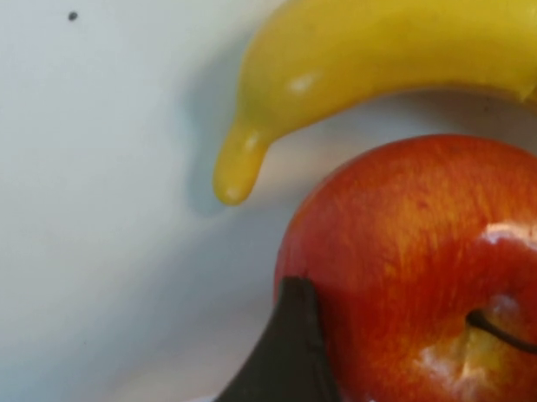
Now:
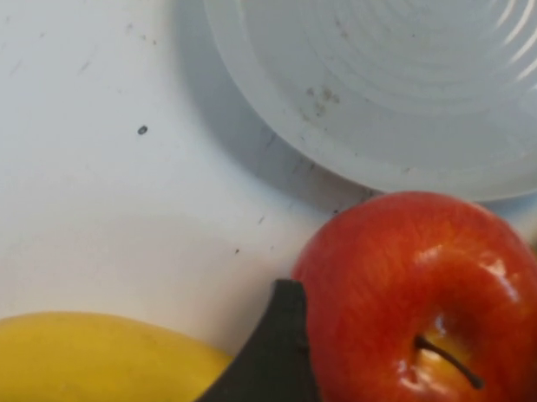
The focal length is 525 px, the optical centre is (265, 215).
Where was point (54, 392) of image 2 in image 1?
[480, 36]
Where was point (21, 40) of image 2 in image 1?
out of view
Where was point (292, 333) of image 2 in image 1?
on the gripper
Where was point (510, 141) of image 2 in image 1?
out of view
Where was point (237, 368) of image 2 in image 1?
on the gripper
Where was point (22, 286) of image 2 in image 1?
out of view
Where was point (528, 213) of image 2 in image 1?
out of view
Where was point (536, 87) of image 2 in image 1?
out of view
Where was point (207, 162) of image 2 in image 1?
out of view
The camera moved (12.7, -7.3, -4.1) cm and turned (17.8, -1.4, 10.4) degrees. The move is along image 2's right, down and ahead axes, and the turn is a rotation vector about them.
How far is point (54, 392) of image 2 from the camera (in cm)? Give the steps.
Match in image 1: (480, 36)
Lens distortion: small
Without the rotation = (480, 36) rotated by (-17.8, 1.4, -10.4) degrees = (461, 170)
Shift in x = 461 - 54 = 407 px
Pixels from centre = 461 - 265 = 196 px
Depth = (focal length · move right - pixels from centre · move ahead) / shift = (525 · 12.7 - 196 · (-4.1)) / 407 = (6667.5 - (-803.6)) / 407 = 7471.1 / 407 = 18.4 cm
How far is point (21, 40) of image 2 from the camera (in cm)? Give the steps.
Match in image 1: out of view, so can't triangulate
Estimated depth ≈ 23.9 cm
